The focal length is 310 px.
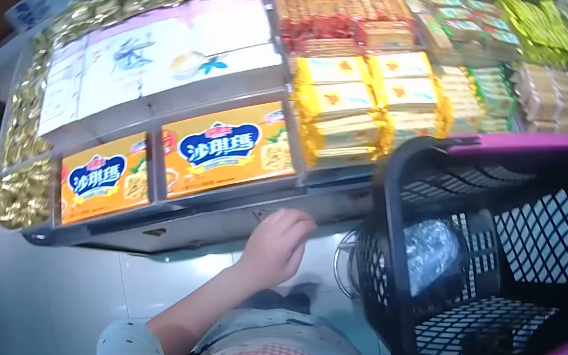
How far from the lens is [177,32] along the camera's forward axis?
0.605 meters

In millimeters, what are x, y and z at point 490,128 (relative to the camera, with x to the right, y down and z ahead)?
(538, -148, 660)

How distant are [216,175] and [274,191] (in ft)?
0.531

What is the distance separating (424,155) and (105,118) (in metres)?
0.626

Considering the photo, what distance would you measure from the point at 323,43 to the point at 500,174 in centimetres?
44.4

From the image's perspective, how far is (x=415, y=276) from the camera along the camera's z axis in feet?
2.336

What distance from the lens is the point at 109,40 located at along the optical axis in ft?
2.000

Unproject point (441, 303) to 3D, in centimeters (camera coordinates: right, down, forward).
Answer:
(44.9, 33.9, 72.0)

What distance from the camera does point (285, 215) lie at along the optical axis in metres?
0.369

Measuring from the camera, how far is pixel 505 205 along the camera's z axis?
0.710 metres

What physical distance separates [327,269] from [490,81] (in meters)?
1.057

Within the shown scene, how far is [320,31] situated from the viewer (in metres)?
0.586

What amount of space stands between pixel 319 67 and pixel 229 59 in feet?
0.592

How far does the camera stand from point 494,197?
29.18 inches

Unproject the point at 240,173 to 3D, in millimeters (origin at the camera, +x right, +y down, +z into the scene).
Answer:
(-87, -8, 610)

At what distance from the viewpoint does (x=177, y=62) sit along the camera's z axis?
1.897 ft

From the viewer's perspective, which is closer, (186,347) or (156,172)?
(186,347)

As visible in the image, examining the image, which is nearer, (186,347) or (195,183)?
(186,347)

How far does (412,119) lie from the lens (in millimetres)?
546

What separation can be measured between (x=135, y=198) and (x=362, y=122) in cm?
48.0
